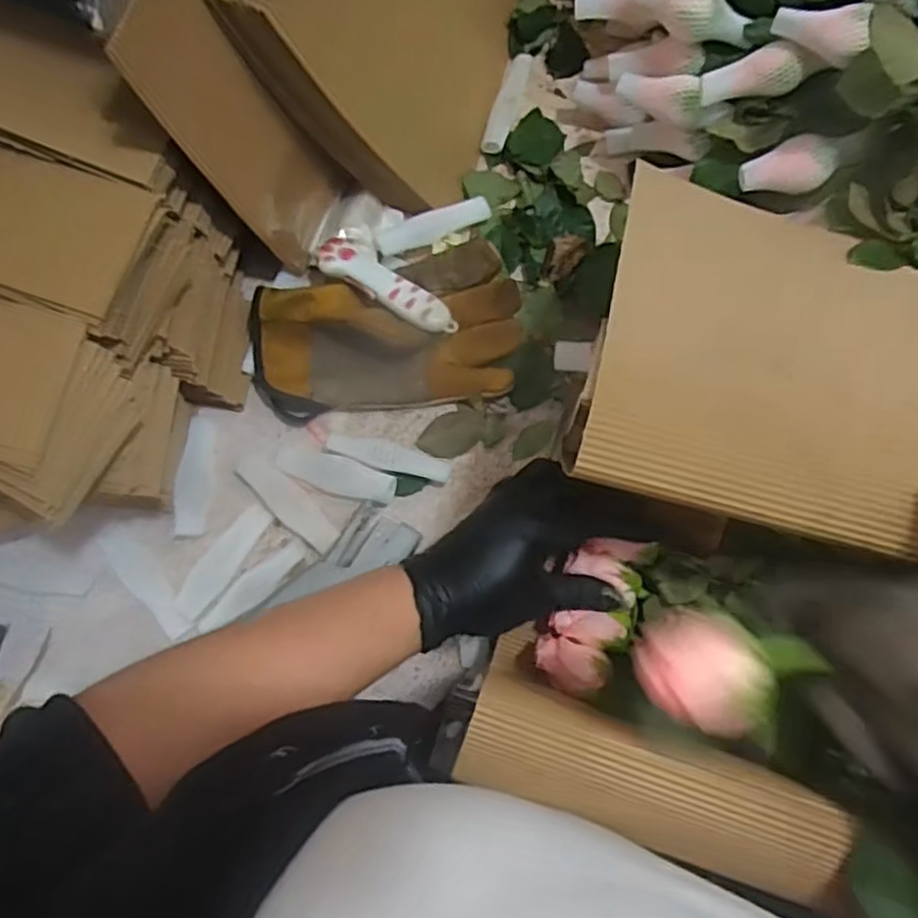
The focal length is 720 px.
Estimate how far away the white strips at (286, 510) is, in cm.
51.1
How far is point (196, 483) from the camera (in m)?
0.519
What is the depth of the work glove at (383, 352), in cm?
52.4
